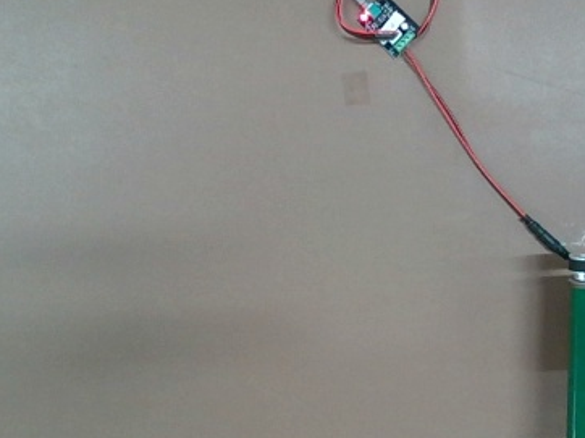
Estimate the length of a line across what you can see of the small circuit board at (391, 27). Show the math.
Actual size ~ 5.2 cm
Endpoints: (367, 3), (408, 44)
Size in pixels = sqrt((408 - 367)**2 + (44 - 3)**2) = 58 px
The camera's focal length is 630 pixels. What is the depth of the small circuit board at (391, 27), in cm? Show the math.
Distance = focal length * actual size / size in pixels = 630 * 5.2 / 58 = 56.5 cm
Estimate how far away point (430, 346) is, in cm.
61.5
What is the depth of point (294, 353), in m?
0.613
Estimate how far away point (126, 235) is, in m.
0.592
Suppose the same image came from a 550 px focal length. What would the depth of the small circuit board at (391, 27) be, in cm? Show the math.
Distance = focal length * actual size / size in pixels = 550 * 5.2 / 58 = 49.3 cm
